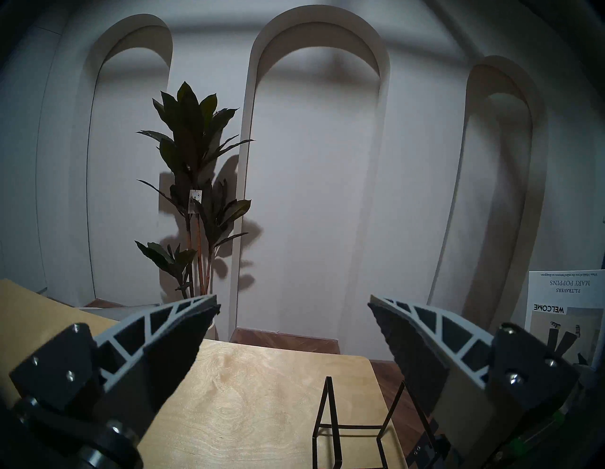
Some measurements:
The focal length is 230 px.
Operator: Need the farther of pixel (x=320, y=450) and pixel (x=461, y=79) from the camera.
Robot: Pixel (x=461, y=79) is the more distant one.
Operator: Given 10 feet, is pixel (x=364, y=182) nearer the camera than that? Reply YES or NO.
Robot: YES.
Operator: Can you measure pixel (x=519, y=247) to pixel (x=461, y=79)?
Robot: I get 4.2 feet.
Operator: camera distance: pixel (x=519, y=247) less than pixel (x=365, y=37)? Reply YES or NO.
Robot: NO.
